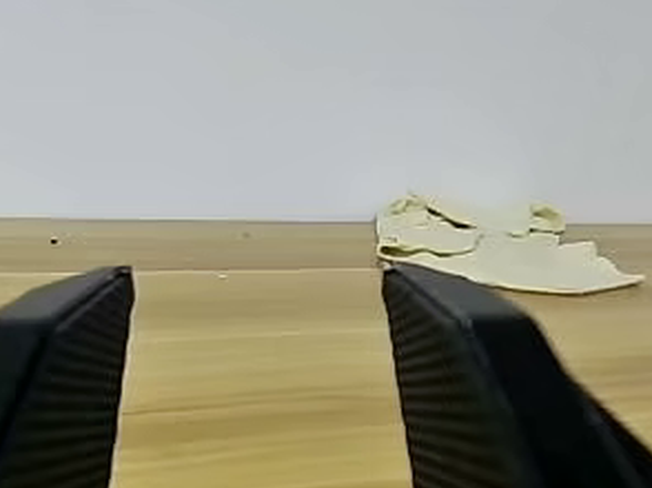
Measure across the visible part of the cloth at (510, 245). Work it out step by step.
True span ~ 20.9 cm
Endpoints: (378, 234), (597, 253)
Span in the image = sqrt((597 - 378)**2 + (253 - 234)**2) = 220 px
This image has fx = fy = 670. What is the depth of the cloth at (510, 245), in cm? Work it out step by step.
Distance = focal length * true span / span in the image = 670 * 20.9 / 220 = 63.6 cm
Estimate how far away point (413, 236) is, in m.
0.652
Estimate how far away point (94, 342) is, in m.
0.082
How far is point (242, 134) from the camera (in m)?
0.659
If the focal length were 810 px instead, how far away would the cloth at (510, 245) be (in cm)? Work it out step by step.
Distance = focal length * true span / span in the image = 810 * 20.9 / 220 = 77.0 cm
